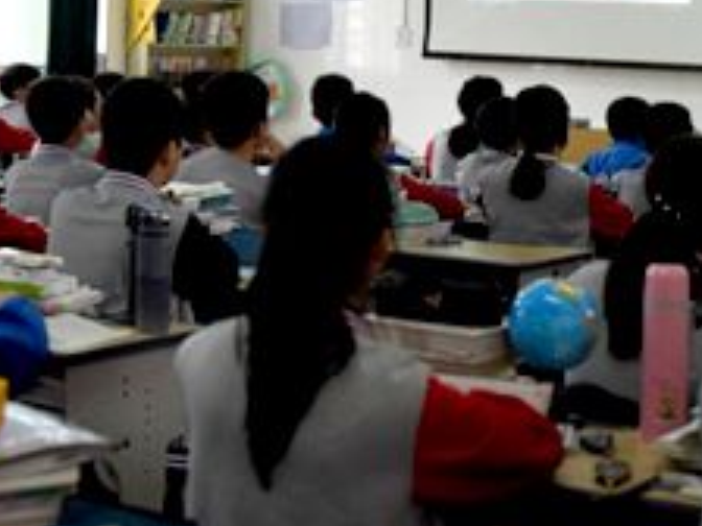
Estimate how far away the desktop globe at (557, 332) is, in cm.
307.4
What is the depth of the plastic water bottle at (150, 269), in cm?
406.6
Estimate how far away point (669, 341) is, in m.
2.998
